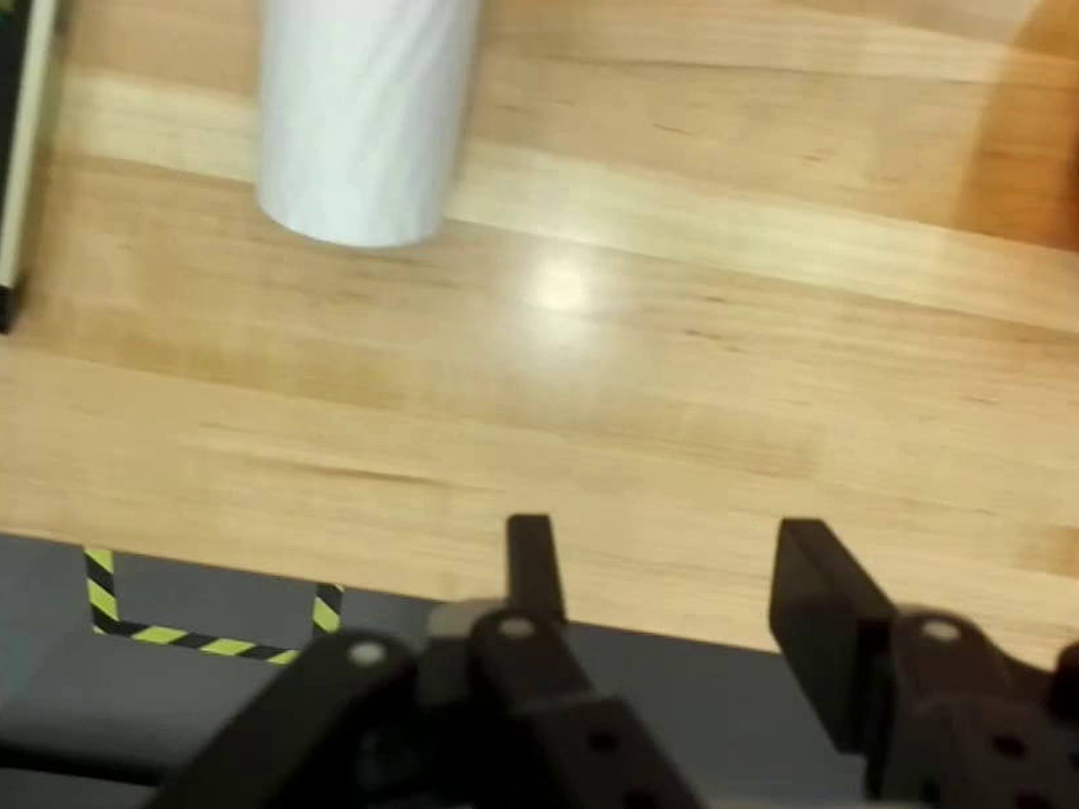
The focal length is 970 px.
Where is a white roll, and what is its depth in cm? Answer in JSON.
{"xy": [363, 57], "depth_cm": 22.1}
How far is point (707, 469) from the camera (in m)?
0.36
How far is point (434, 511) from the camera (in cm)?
38.7
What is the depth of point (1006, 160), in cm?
28.5
